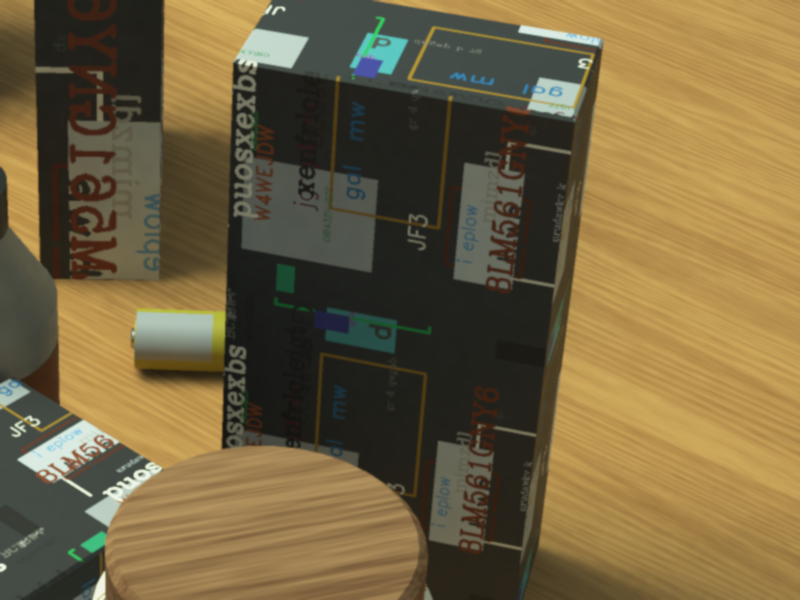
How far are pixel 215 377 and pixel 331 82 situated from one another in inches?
7.50

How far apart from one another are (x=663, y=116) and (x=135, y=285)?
0.725ft

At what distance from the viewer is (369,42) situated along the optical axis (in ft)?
1.894

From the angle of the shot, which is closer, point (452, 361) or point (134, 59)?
point (452, 361)

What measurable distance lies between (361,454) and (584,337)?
0.525 ft

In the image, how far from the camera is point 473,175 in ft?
1.864

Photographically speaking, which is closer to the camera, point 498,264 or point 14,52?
point 498,264

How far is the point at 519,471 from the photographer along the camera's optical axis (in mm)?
613

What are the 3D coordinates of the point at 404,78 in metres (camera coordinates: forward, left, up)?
(0.564, -0.001, 0.052)

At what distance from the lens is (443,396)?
606mm

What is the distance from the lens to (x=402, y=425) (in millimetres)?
614

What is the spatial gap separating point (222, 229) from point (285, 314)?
202 mm

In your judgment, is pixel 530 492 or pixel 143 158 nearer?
pixel 530 492

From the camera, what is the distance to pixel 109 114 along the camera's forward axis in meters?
0.737

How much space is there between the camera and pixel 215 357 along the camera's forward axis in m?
0.726

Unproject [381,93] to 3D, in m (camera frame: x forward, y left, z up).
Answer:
(0.562, 0.004, 0.048)

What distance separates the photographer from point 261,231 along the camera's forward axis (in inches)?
23.27

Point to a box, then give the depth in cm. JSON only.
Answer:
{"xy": [409, 261], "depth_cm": 58.6}
